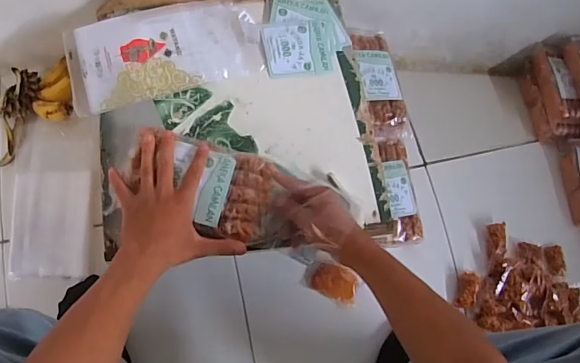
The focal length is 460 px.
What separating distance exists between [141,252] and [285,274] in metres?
0.340

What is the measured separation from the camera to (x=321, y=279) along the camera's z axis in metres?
0.762

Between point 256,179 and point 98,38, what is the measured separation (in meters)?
0.322

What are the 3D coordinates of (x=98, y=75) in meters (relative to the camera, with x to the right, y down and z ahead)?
(-0.268, -0.155, 0.605)

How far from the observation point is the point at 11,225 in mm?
688

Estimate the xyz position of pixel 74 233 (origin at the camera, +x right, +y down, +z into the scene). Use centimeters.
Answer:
(-34.9, 8.7, 69.2)

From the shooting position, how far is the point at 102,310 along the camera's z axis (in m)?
0.357

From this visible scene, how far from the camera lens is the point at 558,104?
88.7 cm

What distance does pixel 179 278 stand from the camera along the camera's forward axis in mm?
687

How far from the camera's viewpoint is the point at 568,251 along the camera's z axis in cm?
87.1

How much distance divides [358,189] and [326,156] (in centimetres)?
6.6

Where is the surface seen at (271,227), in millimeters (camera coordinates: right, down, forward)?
(-23, 57, 569)

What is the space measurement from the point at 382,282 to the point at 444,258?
1.274ft

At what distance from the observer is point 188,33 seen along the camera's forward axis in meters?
0.649

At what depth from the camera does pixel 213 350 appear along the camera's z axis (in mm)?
669

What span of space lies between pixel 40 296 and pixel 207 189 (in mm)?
363

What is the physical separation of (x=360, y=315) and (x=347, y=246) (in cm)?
30.9

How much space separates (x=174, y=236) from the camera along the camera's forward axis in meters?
0.507
